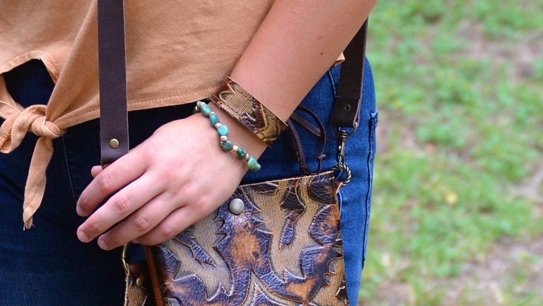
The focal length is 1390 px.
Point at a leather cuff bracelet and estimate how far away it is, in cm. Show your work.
Position in the image: (249, 111)
Edge pixels: (219, 88), (279, 136)
Apparent size = √((279 − 219)² + (136 − 88)²) = 77 px
True size ≈ 6.4 cm
Depth = focal length × true size / apparent size = 1390 × 6.4 / 77 = 115.5 cm
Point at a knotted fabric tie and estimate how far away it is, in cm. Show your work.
Position in the image: (39, 154)
Edge pixels: (28, 106), (30, 226)
Apparent size = √((30 − 28)² + (226 − 106)²) = 120 px
True size ≈ 10.8 cm
Depth = focal length × true size / apparent size = 1390 × 10.8 / 120 = 125.1 cm
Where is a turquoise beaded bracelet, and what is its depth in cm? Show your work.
Position in the image: (225, 138)
Edge pixels: (196, 101), (257, 171)
Apparent size = √((257 − 196)² + (171 − 101)²) = 93 px
True size ≈ 7.8 cm
Depth = focal length × true size / apparent size = 1390 × 7.8 / 93 = 116.6 cm
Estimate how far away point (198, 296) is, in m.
1.193
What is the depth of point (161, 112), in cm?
122.7
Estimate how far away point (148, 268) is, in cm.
121.9
